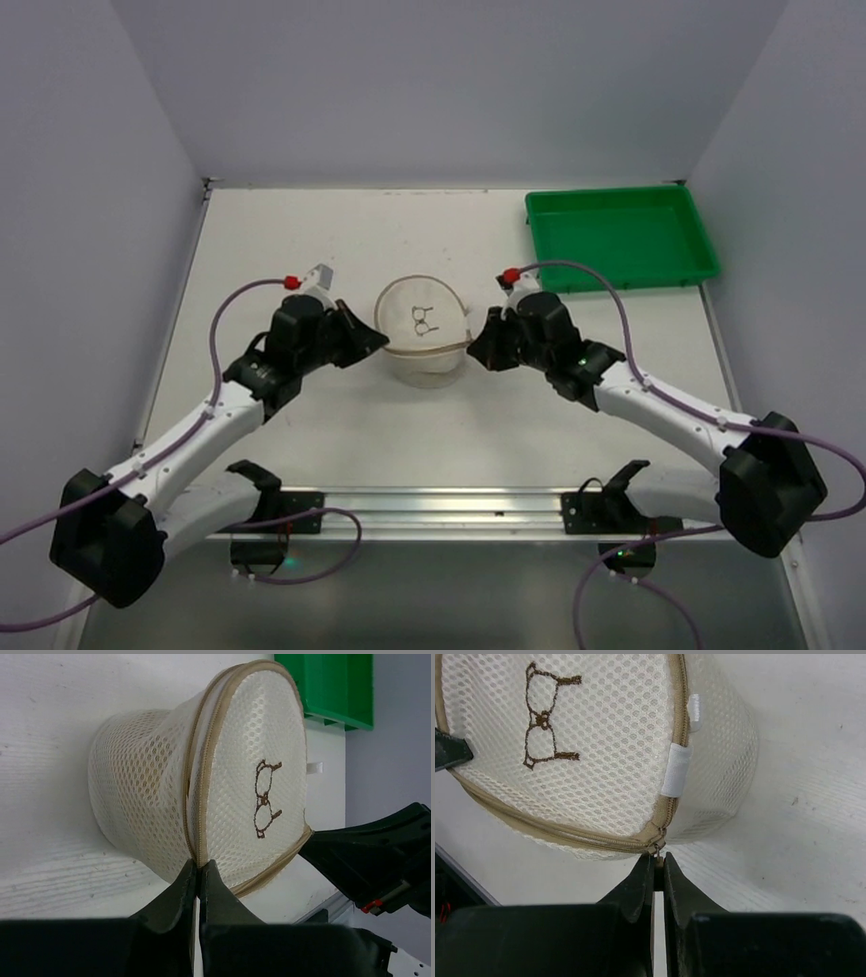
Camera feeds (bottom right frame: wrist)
Prompt: Does the gap between the lens and the laundry bag at x=589, y=744 exceed 100 millimeters?
Response: yep

Prompt: Does the gap between the lens and the spot at x=495, y=664 exceed 210 millimeters?
Response: nope

Prompt: Does the gap between the lens and the spot at x=684, y=714 exceed 300 millimeters?
Response: nope

Prompt: Does the gap between the lens and the spot at x=486, y=861 exceed 500 millimeters?
Response: nope

Prompt: Does the gap between the lens and the spot at x=801, y=735 exceed 120 millimeters?
Response: yep

Prompt: Does the gap between the lens and the spot at x=557, y=883 exceed 200 millimeters?
Response: yep

